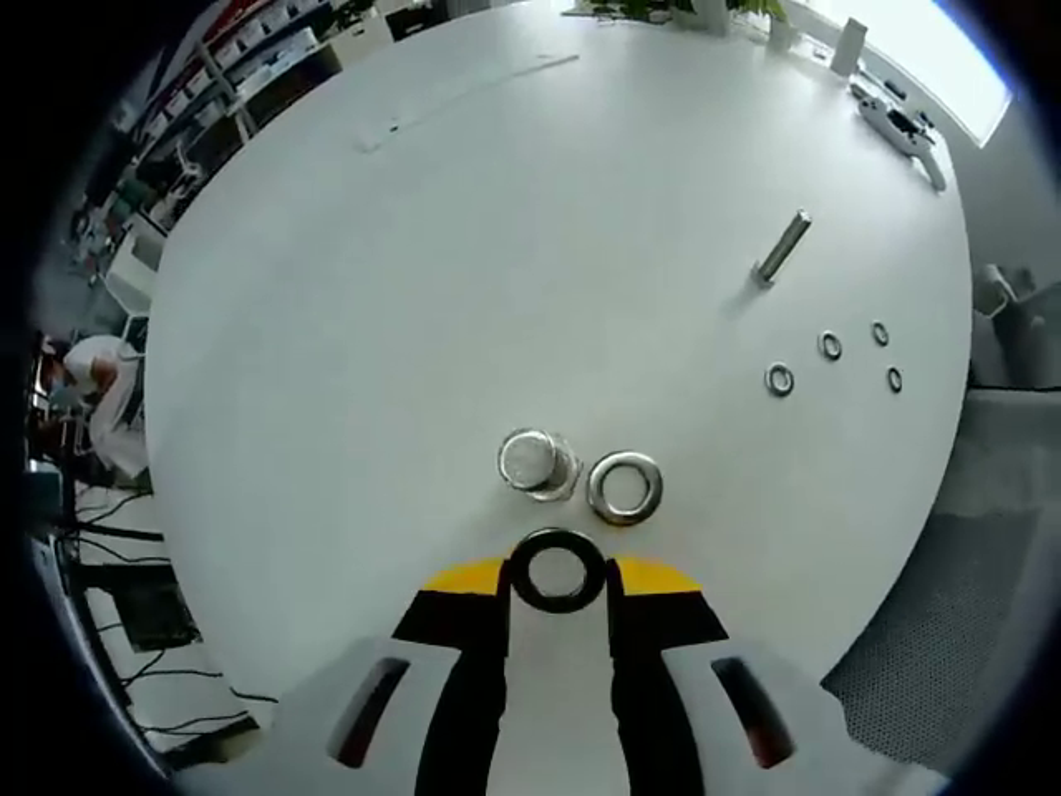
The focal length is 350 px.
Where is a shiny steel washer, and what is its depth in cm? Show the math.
Location: (647, 468)
Endpoints: (587, 489), (662, 489)
Span in pixels = 662 - 587 = 75 px
Actual span: about 3.5 cm
Distance from the camera = focal length * actual span / span in pixels = 350 * 3.5 / 75 = 16.3 cm
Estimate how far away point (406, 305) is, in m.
0.20
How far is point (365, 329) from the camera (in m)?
0.20
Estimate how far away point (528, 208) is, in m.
0.21
